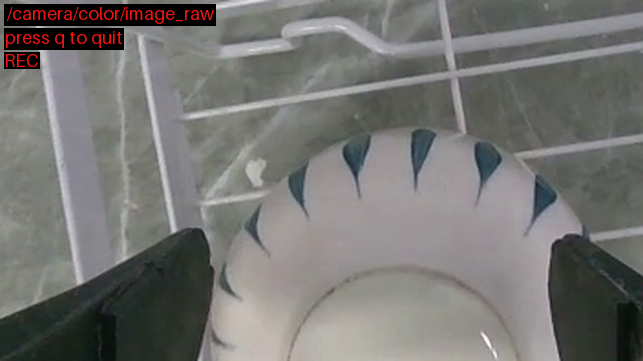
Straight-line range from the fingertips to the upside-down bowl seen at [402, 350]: 2.8 centimeters.
